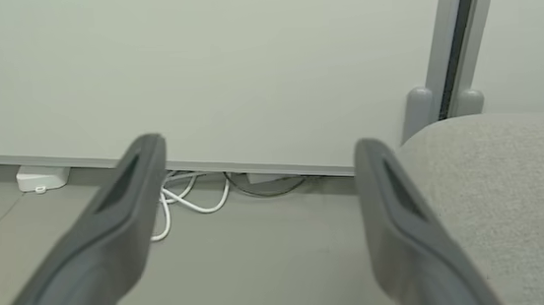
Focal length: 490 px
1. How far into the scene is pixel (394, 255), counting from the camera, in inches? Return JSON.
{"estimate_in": 3}
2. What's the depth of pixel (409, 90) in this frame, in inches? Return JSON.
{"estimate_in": 31}
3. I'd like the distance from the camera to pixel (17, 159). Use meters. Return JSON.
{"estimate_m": 0.93}
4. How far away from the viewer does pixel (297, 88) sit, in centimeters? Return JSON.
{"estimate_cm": 80}
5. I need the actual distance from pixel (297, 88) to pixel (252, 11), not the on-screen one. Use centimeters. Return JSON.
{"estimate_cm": 15}
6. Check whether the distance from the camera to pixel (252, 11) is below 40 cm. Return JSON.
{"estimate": false}
